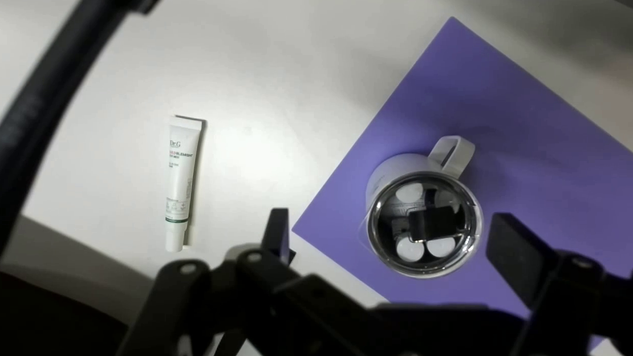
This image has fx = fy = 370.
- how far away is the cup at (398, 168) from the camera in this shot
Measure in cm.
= 30.6
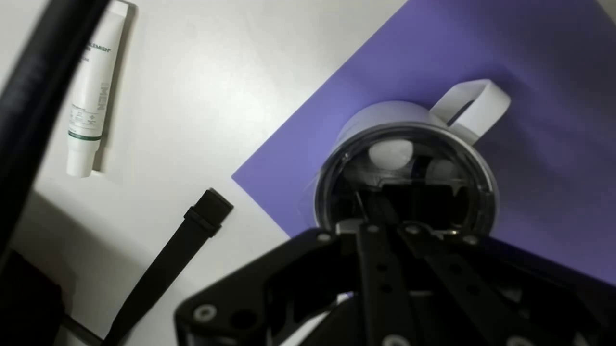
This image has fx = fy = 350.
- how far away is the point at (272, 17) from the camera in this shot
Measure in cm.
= 24.7
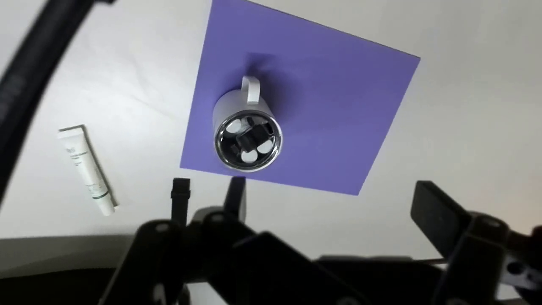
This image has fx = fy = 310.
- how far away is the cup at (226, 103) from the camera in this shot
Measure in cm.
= 40.7
